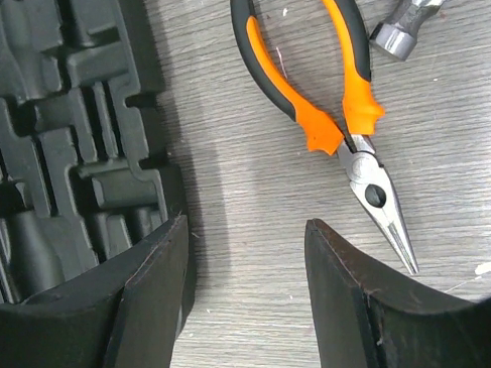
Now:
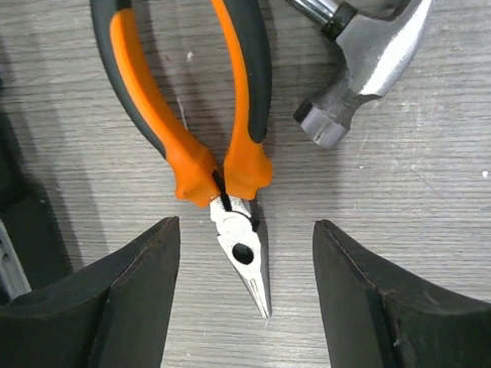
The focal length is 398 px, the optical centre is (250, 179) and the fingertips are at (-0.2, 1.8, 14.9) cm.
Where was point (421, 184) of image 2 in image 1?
out of view
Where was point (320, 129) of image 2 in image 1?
[389, 38]
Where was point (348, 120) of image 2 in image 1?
[414, 31]
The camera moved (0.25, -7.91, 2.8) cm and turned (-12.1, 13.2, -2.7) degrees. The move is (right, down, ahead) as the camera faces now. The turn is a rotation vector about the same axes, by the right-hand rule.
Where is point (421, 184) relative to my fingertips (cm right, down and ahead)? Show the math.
Same point in image 1: out of view, so can't triangulate
Depth ≈ 16.0 cm
Right of the camera = (x - centre x) · depth / focal length = (421 - 250) · 16.0 / 398 = 6.9 cm
Down from the camera = (y - centre y) · depth / focal length = (184 - 179) · 16.0 / 398 = 0.2 cm
Offset = (right, down, depth) - fingertips = (6.9, 0.2, 16.0) - (-0.2, 1.8, 14.9) = (7.1, -1.6, 1.1) cm
Would closing now pinch that exact spot? no
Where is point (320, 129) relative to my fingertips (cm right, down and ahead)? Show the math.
Same point in image 1: (389, 38)
Lens distortion: small
Without the rotation = (389, 38) rotated by (12.1, -13.2, 2.7) degrees = (309, -49)
Parallax in y = -49 - 129 = -178 px
Pixels from centre = -49 - 179 = -228 px
Depth = (focal length · move down - pixels from centre · move ahead) / parallax = (398 · (-7.91) - (-228) · 2.8) / (-178) = (-3148.18 - (-638.4)) / (-178) = -2509.78 / (-178) = 14.1 cm
Right of the camera = (x - centre x) · depth / focal length = (320 - 250) · 14.1 / 398 = 2.5 cm
Down from the camera = (y - centre y) · depth / focal length = (129 - 179) · 14.1 / 398 = -1.8 cm
Offset = (right, down, depth) - fingertips = (2.5, -1.8, 14.1) - (-0.2, 1.8, 14.9) = (2.7, -3.6, -0.8) cm
Would closing now pinch that exact spot? no
